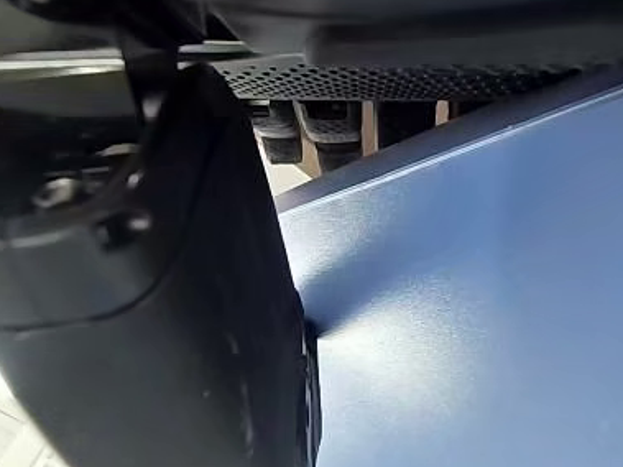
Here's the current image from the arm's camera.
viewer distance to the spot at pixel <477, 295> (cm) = 9.0
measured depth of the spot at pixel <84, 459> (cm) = 6.7
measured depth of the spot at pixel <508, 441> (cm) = 10.0
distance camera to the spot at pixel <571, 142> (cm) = 7.4
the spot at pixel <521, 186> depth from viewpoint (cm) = 7.9
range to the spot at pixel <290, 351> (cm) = 8.4
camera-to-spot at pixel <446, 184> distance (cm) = 8.3
